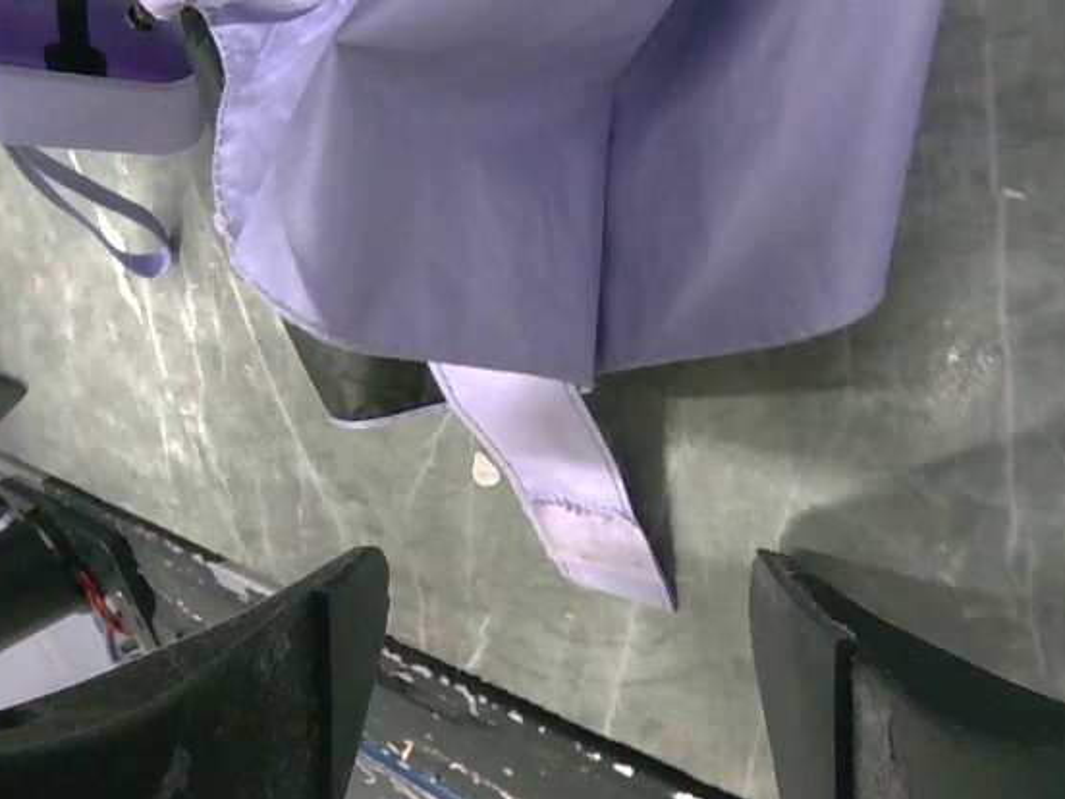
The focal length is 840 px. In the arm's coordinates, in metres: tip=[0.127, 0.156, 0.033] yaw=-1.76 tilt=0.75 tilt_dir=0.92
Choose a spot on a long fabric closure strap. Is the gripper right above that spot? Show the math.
Long fabric closure strap: at (525, 413)
Where the gripper would land: (638, 513)
Gap right in the image ≈ -0.019 m
Gap up in the image ≈ 0.020 m
Image right, in the arm's axes = (cos(yaw), sin(yaw)) = (cos(-1.76), sin(-1.76)) = (-0.188, -0.982)
Image up, in the arm's axes = (-sin(yaw), cos(yaw)) = (0.982, -0.188)
Move = gap right × image right + gap up × image up = -0.019 × (-0.188, -0.982) + 0.020 × (0.982, -0.188) = (0.023, 0.015) m
New position = tip + move = (0.127, 0.156) + (0.023, 0.015) = (0.150, 0.171) m
Distance to move = √(0.023² + 0.015²) = 0.027 m
Lined up (within 0.02 m)? 0.027 ≥ 0.02, so no
